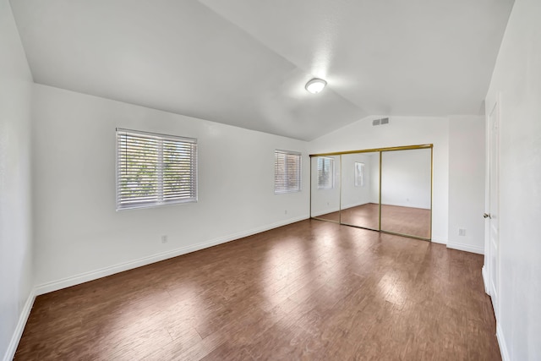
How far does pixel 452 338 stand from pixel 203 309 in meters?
2.21

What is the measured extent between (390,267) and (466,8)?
2903mm

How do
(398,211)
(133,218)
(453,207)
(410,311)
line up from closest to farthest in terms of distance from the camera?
(410,311), (133,218), (453,207), (398,211)

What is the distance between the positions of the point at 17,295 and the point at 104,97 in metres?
2.22

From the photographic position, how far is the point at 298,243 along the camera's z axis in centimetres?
396

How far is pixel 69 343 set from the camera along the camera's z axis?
1663 millimetres

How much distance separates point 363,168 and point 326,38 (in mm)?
3910

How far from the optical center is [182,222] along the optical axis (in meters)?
3.44

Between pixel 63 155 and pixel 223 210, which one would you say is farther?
pixel 223 210

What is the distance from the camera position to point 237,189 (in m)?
4.22

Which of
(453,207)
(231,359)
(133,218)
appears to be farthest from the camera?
(453,207)

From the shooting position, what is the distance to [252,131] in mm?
4469

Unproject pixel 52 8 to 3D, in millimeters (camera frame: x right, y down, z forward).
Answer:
(-1647, -1305, 1561)

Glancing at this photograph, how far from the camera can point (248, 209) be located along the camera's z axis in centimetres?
448

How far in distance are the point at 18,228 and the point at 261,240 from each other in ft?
10.6

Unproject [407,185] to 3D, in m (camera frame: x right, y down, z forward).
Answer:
(2.95, 0.11, 4.43)

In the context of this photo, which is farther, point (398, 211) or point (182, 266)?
point (398, 211)

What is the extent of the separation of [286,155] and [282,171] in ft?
1.38

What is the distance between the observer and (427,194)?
4.17 metres

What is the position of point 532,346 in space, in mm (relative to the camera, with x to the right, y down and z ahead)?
(1210, 764, 951)

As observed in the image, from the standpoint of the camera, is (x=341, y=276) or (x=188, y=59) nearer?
(x=188, y=59)

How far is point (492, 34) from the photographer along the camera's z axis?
157 cm

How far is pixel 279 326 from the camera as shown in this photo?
1.83 meters
